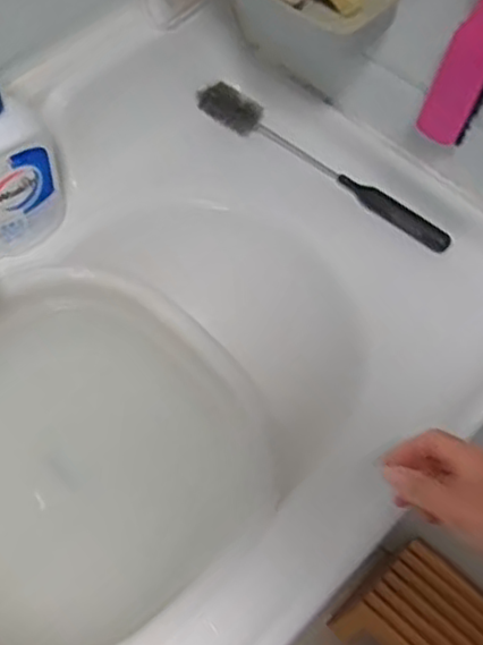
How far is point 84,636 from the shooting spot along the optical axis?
55.9cm

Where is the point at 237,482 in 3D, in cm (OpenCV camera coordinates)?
(-0.3, 13.3, 61.5)

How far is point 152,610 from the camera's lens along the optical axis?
0.573 metres

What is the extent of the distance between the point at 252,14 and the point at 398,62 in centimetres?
15.1

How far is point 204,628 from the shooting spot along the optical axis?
1.831 feet

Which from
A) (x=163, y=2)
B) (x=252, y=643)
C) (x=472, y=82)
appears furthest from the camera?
(x=163, y=2)

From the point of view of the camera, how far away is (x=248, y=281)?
2.381 ft

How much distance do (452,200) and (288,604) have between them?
15.39 inches

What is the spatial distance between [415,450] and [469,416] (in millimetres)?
198

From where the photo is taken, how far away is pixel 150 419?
65.1 cm

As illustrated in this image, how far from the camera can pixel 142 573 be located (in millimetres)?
592

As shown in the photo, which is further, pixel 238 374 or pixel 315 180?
pixel 315 180

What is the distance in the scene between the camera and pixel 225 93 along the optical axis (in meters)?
0.757

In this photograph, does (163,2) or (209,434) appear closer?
(209,434)

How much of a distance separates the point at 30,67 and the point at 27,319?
221mm

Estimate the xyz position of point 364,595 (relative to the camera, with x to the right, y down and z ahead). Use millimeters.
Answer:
(185, 413, 1117)

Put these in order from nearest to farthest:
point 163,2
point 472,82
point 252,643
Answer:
point 252,643, point 472,82, point 163,2

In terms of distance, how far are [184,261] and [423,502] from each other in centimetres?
36.1

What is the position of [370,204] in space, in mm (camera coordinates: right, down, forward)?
(120, -109, 722)

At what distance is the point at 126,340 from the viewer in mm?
651

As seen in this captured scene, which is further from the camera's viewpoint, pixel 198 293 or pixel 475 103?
pixel 198 293

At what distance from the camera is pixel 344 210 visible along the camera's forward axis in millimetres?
725

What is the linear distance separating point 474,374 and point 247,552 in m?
0.263
